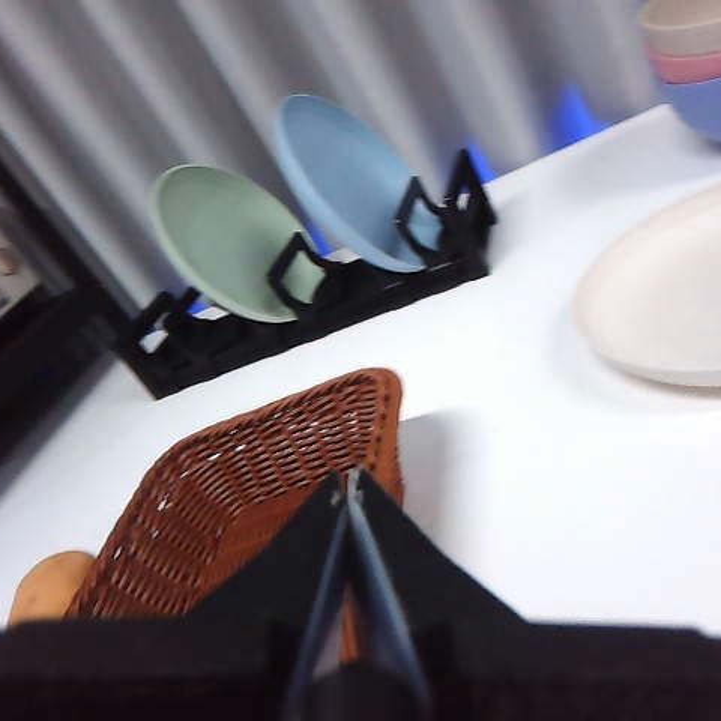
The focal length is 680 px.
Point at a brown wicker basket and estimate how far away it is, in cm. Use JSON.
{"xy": [224, 488], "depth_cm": 46.5}
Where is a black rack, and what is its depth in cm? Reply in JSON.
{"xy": [202, 349], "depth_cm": 72.4}
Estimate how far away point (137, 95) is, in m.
0.794
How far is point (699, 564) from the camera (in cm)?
28.0
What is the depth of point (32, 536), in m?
0.631
